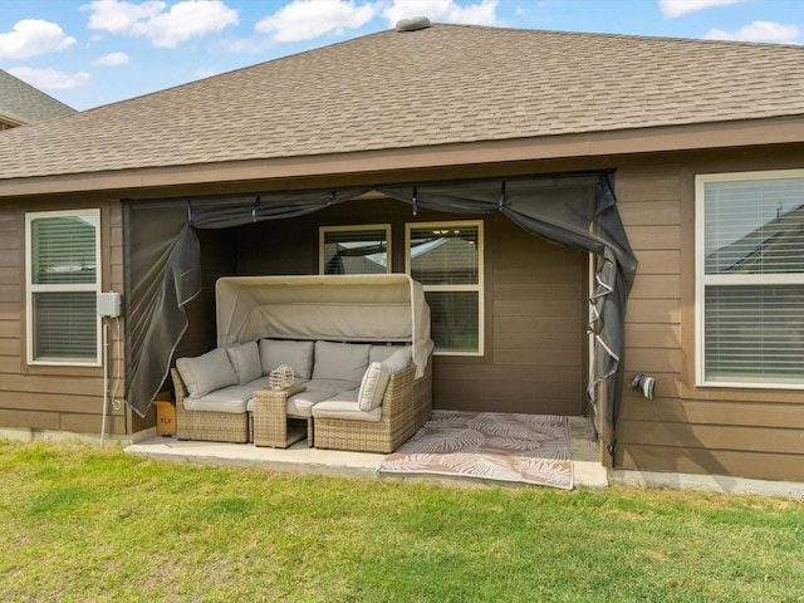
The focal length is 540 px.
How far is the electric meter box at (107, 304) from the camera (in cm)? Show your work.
Endpoints: (111, 291), (111, 318)
True size: about 22.8 cm
Size in pixels = 318 - 291 = 27 px
Distance = focal length * true size / size in pixels = 540 * 22.8 / 27 = 456.0 cm
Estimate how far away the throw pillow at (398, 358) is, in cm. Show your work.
Endpoints: (387, 369), (411, 349)
True size: about 26.8 cm
Size in pixels = sqrt((411 - 387)^2 + (369 - 349)^2) = 31 px
Distance = focal length * true size / size in pixels = 540 * 26.8 / 31 = 466.8 cm
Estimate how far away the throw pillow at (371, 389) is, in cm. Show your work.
Endpoints: (381, 362), (365, 411)
True size: about 40.0 cm
Size in pixels = sqrt((381 - 365)^2 + (411 - 362)^2) = 52 px
Distance = focal length * true size / size in pixels = 540 * 40.0 / 52 = 415.4 cm
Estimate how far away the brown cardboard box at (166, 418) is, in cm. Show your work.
Endpoints: (164, 400), (168, 437)
True size: about 33.4 cm
Size in pixels = sqrt((168 - 164)^2 + (437 - 400)^2) = 37 px
Distance = focal length * true size / size in pixels = 540 * 33.4 / 37 = 487.5 cm
